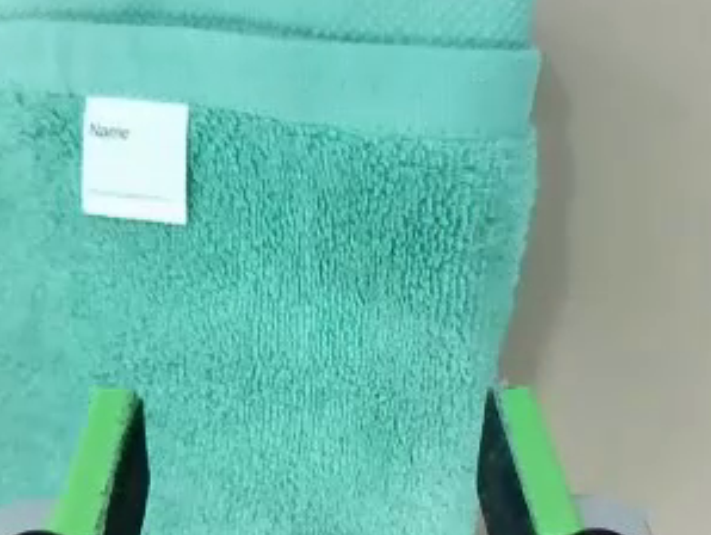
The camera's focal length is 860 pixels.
Q: ok so the surface at (72,151) and the surface at (406,91), which one is further away from the camera in this shot
A: surface at (72,151)
Q: Please verify whether the lens is less than 30 cm from the towel at (246,304). (Y/N)
A: Y
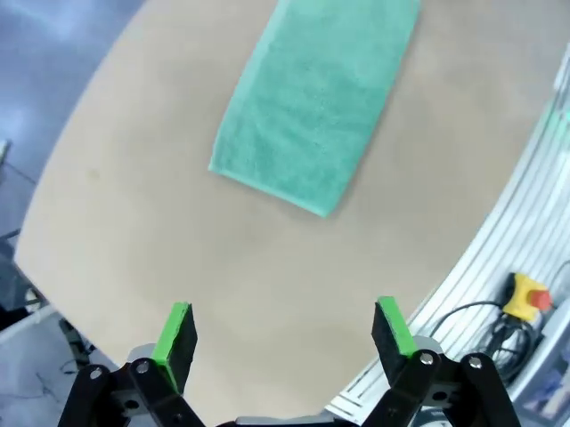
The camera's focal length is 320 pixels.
Q: ok so the yellow-red button box at (525,297) and the surface at (118,173), which one is further away from the camera in this shot
A: yellow-red button box at (525,297)
Q: Please verify whether the lens is less than 20 cm from the towel at (312,98). (Y/N)
A: N
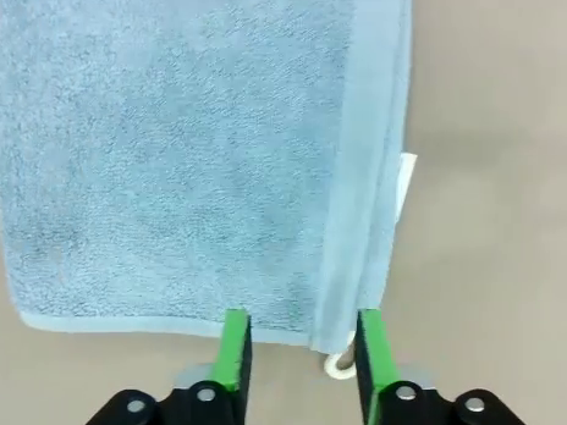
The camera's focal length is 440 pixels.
Q: ok so the surface at (21,213) and the surface at (210,406), which one is further away from the camera in this shot
A: surface at (21,213)
Q: Please verify whether the lens is less than 30 cm from the towel at (193,117). (Y/N)
A: Y
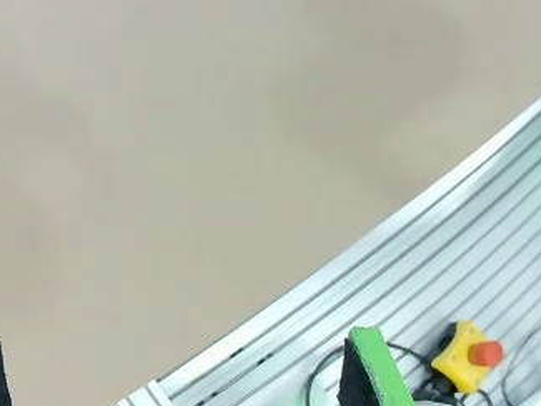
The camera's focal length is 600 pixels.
Q: ok so the surface at (235,401) and the surface at (130,77), which one is further away from the camera in this shot
A: surface at (235,401)
Q: Please verify whether the lens is less than 100 cm from the surface at (292,306). (Y/N)
A: Y
